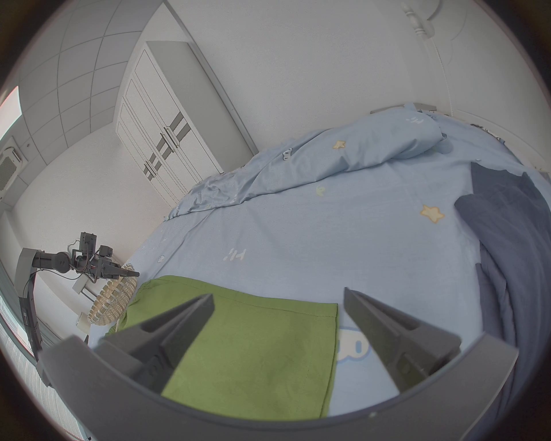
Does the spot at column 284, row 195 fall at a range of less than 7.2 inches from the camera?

Nope.

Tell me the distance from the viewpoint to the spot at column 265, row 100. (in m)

1.115 meters.

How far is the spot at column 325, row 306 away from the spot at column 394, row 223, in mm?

143 millimeters.

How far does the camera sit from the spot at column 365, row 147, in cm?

29.5 centimeters.

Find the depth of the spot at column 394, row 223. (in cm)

16.8 centimeters.

